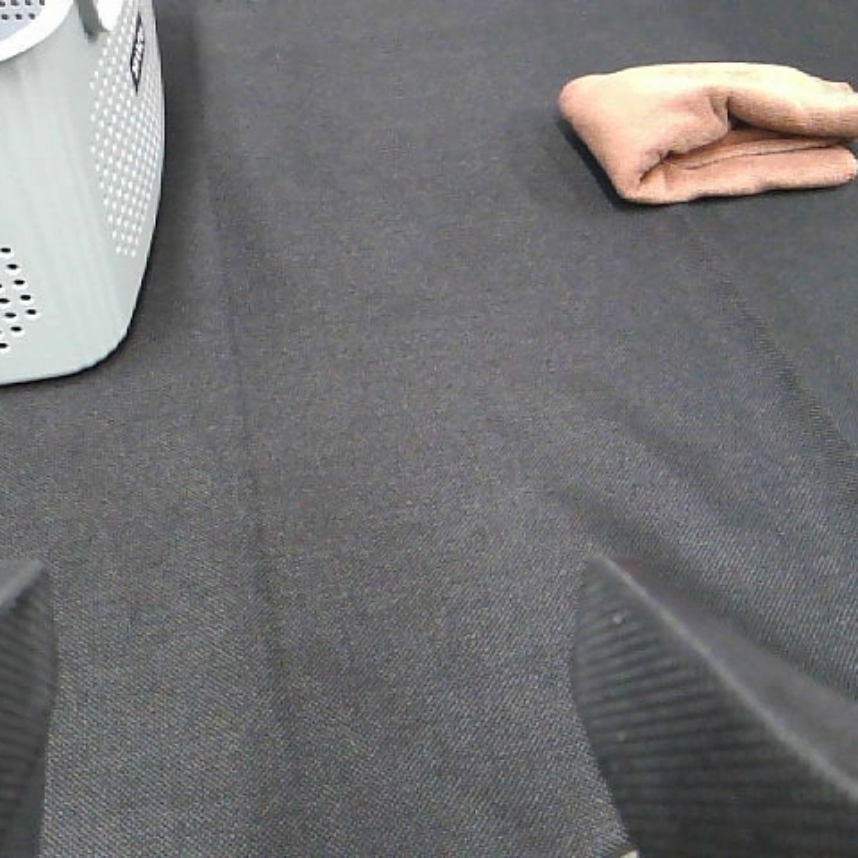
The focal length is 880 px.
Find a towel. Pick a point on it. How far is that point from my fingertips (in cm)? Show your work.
Where the fingertips would meet: at (312, 621), depth ≈ 12.1 cm
Towel: at (680, 133), depth ≈ 52.0 cm
Ahead = object depth − fingertip depth = 52.0 − 12.1 = 39.9 cm
Right of the fingertips ≈ 21.4 cm
Down from the fingertips ≈ -18.2 cm
Distance = √(ahead² + right² + down²) = √(39.9² + 21.4² + (-18.2)²) = 48.8 cm
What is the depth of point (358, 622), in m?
0.379
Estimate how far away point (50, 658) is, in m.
0.118
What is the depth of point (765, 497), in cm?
41.0
